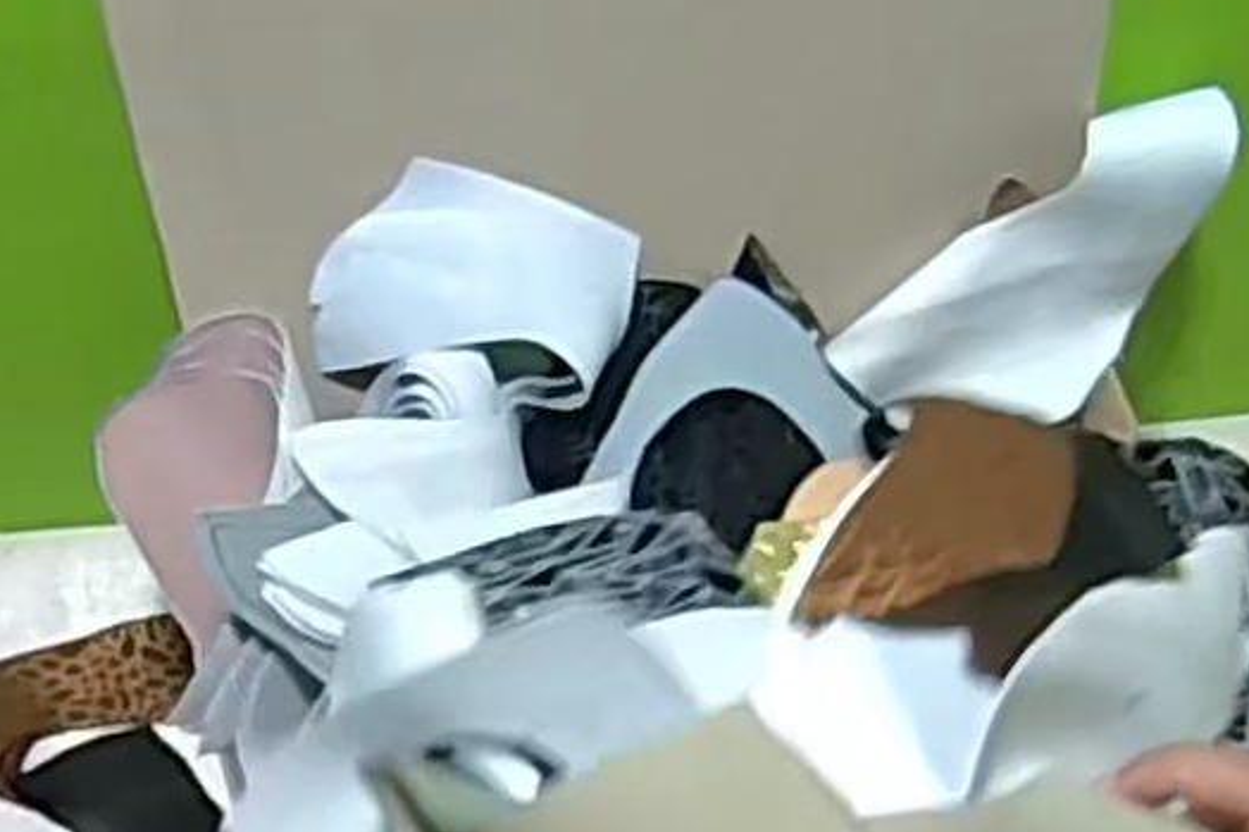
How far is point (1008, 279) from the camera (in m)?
0.59
